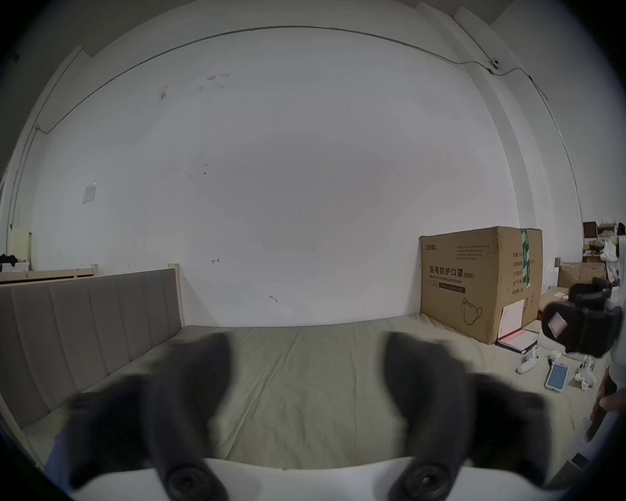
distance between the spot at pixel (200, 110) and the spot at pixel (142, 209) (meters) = 0.820
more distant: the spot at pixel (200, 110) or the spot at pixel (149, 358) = spot at pixel (200, 110)
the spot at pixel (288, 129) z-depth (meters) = 1.116
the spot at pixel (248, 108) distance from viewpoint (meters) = 1.095
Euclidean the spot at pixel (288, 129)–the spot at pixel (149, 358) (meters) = 1.441
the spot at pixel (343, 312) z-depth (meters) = 1.124
